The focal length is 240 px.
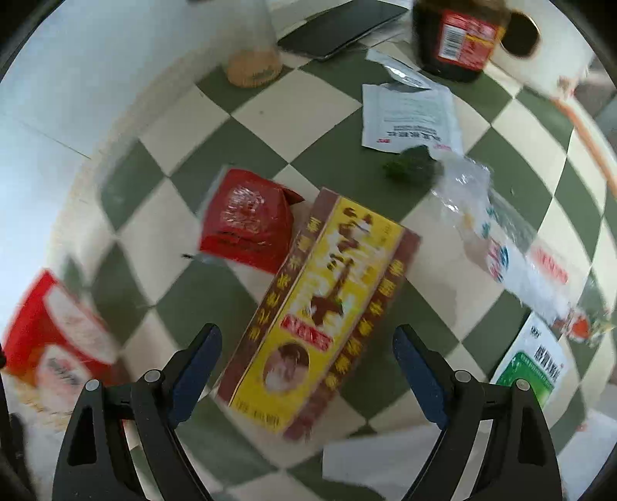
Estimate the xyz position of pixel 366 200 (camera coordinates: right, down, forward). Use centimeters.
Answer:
(3.2, -3.4, 12.3)

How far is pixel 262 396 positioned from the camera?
11.5 cm

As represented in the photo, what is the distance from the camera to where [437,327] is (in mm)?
109

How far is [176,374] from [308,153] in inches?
5.12

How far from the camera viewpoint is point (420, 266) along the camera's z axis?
0.371 feet

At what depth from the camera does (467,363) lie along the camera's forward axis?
0.333 feet

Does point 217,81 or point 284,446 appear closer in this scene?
point 284,446

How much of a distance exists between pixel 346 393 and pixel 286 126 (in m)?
0.165

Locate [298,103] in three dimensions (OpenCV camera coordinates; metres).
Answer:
(-0.006, -0.111, 0.137)

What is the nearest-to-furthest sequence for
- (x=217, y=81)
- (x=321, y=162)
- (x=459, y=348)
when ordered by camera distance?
(x=459, y=348) < (x=321, y=162) < (x=217, y=81)

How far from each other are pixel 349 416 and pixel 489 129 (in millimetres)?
209

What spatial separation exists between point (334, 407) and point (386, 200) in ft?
0.387

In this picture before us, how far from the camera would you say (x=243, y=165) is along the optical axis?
138 millimetres

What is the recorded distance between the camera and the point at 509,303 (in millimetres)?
99

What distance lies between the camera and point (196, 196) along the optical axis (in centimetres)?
14.1

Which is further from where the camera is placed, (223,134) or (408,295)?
(223,134)

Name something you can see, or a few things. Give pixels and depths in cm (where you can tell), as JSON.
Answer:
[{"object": "green-and-white sachet", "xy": [535, 362]}, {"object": "white leaflet", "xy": [408, 116], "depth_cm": 12.1}, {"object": "red packet", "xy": [247, 219], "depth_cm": 13.2}, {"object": "red-and-white packet", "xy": [53, 339]}, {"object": "dark sauce bottle", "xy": [458, 34]}, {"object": "clear jar", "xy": [252, 46]}]

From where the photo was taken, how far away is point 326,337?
0.113 metres
